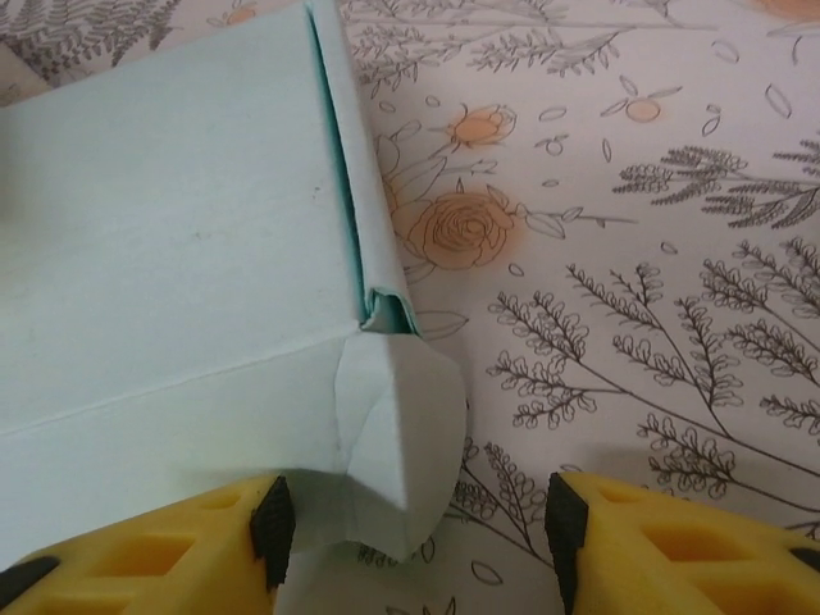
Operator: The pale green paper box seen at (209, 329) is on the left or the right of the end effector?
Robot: left
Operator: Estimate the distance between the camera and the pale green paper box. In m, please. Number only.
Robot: 0.090
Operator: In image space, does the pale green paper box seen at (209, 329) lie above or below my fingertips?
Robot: above
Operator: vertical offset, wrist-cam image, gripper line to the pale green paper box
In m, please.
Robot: up: 0.030
